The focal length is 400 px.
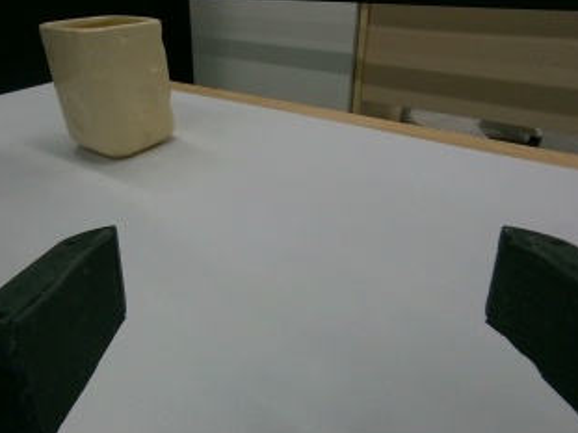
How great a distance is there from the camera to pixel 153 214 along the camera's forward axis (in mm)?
281

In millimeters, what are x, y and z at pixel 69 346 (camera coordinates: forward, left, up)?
(70, 40, -23)

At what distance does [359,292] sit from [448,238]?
83 mm

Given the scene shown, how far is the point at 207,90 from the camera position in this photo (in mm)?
624

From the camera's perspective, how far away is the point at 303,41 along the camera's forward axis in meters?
1.514

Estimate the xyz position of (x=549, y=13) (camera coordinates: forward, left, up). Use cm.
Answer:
(114.0, -71.2, 55.6)

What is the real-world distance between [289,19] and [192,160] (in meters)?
1.336

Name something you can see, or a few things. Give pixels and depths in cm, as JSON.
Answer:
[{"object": "cup", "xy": [110, 84], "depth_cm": 32.0}]

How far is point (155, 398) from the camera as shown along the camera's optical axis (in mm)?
163

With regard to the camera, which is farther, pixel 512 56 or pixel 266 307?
pixel 512 56

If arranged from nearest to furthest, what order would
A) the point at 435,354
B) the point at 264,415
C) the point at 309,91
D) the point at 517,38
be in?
the point at 264,415, the point at 435,354, the point at 517,38, the point at 309,91

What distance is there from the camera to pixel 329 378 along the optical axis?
0.175 meters

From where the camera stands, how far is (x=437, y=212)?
0.292 meters

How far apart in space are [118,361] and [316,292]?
0.104m

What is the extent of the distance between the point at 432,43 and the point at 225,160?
3.985ft

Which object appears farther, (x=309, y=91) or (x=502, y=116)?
(x=309, y=91)

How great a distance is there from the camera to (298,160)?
0.361 metres

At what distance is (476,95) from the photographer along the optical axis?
133.6cm
